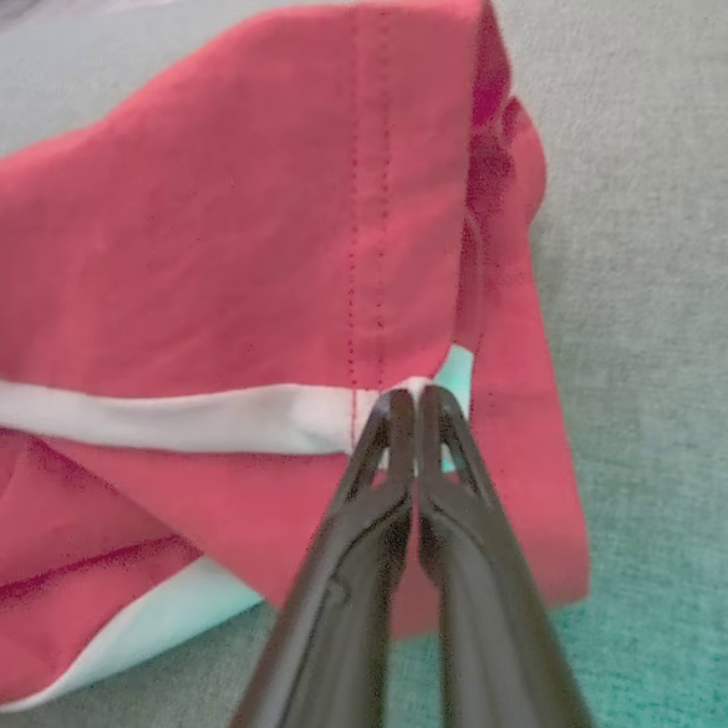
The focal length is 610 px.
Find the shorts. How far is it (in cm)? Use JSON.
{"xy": [168, 217], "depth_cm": 12.3}
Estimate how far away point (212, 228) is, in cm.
12.2
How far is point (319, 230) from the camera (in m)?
0.120
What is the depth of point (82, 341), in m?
0.129
